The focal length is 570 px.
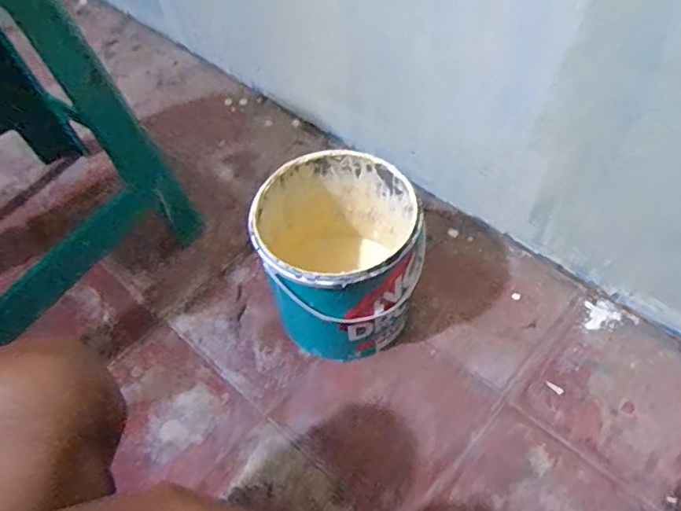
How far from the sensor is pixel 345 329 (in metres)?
0.667

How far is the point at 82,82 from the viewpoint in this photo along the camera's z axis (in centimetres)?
88.4

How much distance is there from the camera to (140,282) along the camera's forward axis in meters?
0.833

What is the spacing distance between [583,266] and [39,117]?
83.9cm

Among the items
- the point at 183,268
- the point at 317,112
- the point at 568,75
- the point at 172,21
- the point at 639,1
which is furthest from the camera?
the point at 172,21

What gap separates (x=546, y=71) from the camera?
0.608m

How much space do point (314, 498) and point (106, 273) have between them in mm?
424

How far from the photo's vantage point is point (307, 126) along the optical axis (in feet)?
3.337

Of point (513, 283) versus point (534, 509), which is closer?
point (534, 509)

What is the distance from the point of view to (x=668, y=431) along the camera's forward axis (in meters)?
0.648

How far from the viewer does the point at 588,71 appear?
56.7 centimetres

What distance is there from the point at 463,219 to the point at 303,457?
41.3 centimetres

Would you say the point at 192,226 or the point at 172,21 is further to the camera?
the point at 172,21

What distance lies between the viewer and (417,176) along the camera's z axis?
0.868 meters

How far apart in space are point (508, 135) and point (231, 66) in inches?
24.09

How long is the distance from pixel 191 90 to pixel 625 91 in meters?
0.803

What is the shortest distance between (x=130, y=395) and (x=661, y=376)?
651 mm

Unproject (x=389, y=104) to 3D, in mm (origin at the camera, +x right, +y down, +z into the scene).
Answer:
(73, -222, 841)

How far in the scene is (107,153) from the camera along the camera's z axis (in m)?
0.980

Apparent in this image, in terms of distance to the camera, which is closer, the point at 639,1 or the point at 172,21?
the point at 639,1

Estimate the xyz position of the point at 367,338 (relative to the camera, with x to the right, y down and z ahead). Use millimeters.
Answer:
(33, 100, 686)

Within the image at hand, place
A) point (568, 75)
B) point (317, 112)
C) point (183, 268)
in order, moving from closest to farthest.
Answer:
point (568, 75), point (183, 268), point (317, 112)

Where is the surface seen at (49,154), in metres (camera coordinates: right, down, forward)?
(-0.489, -0.170, 0.957)
